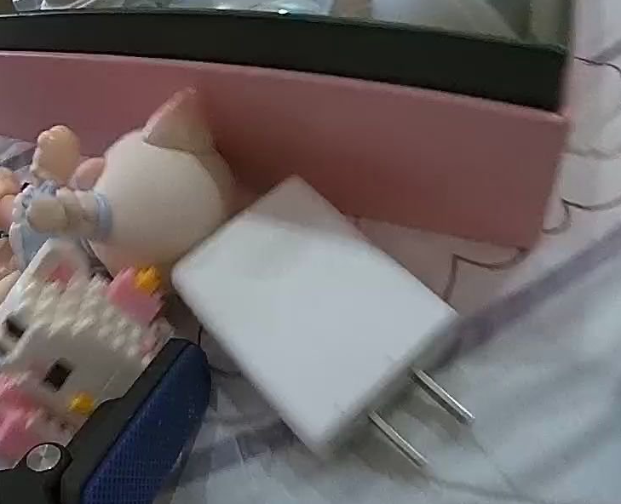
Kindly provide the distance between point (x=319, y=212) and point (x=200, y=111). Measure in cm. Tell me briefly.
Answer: Looks like 3.7 cm.
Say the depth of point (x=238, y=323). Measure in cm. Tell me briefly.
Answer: Approximately 10.5 cm.
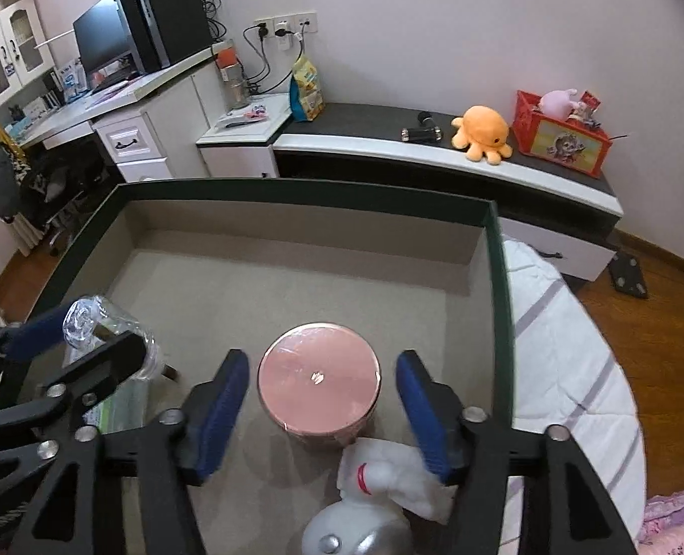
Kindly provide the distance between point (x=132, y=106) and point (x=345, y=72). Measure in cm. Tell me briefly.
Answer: Looks like 75.8 cm.
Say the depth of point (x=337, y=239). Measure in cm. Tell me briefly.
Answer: Approximately 20.3 cm.
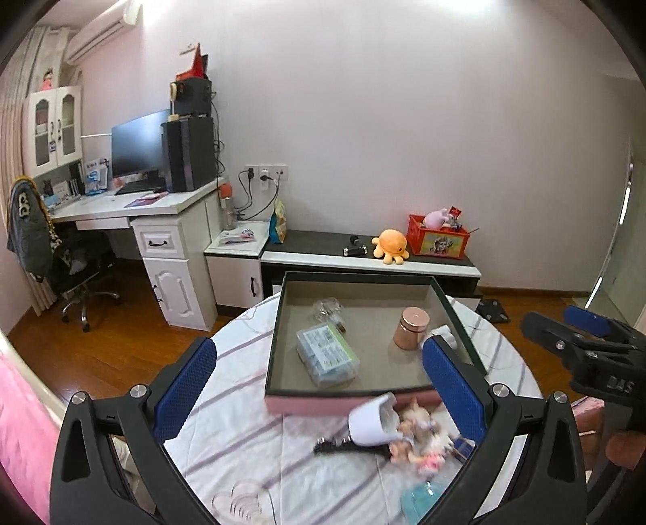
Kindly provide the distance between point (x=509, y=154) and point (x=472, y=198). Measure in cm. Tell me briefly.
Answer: Looks like 43.7 cm.
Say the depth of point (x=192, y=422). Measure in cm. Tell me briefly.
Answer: Approximately 23.3 cm.
